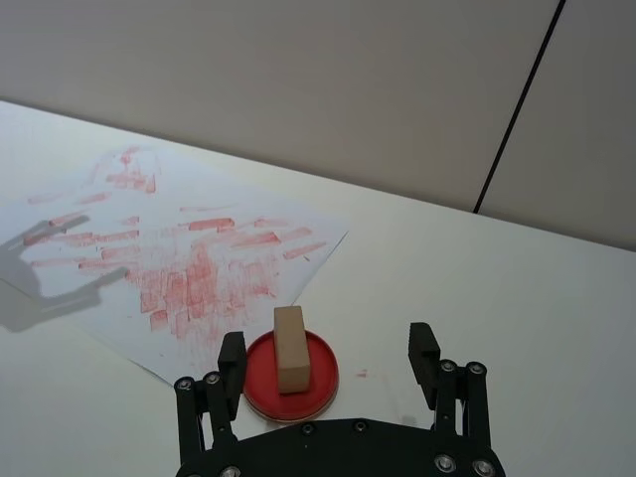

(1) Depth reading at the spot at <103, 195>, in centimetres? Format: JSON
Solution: {"estimate_cm": 39.5}
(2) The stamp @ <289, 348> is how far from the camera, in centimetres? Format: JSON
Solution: {"estimate_cm": 23.4}
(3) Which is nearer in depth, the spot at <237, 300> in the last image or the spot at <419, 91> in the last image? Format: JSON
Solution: {"estimate": "spot at <237, 300> in the last image"}
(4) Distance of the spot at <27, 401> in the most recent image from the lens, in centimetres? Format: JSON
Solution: {"estimate_cm": 24.3}
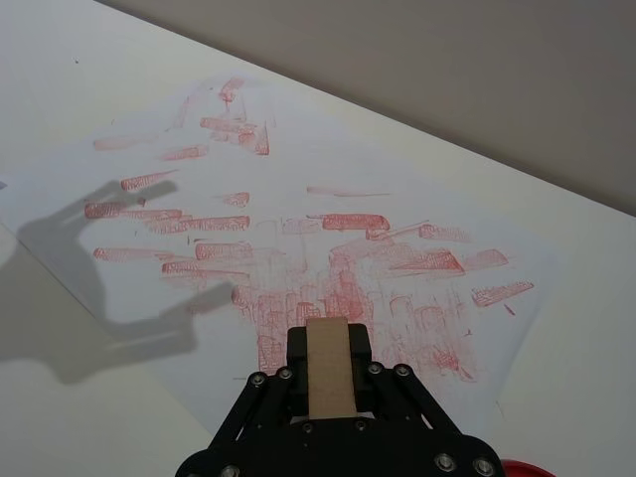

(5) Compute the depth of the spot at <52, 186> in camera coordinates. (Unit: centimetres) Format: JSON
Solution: {"estimate_cm": 24.0}
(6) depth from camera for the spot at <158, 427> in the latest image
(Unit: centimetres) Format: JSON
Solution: {"estimate_cm": 16.8}
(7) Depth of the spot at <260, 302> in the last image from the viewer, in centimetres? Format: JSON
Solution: {"estimate_cm": 20.8}
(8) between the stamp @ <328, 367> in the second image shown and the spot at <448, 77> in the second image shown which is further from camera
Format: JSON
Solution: {"estimate": "spot at <448, 77> in the second image shown"}
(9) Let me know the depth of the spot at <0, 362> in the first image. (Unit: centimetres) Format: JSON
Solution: {"estimate_cm": 26.1}
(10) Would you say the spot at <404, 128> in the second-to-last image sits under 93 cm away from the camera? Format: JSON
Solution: {"estimate": true}
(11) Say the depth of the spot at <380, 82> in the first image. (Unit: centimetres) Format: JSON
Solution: {"estimate_cm": 37.8}
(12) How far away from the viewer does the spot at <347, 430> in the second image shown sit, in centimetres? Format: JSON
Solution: {"estimate_cm": 10.8}
